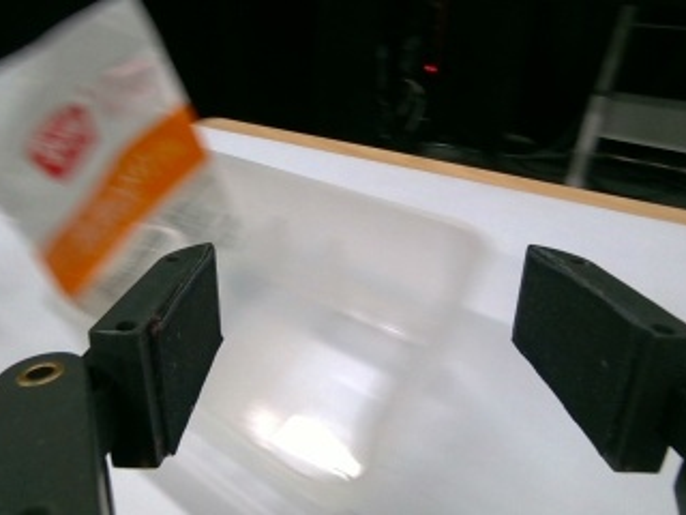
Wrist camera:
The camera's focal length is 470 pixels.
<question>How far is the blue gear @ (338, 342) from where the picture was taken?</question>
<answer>Not in frame.</answer>
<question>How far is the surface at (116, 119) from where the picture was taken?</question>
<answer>0.246 metres.</answer>
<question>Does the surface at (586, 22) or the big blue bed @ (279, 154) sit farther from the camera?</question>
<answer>Not in this picture.</answer>
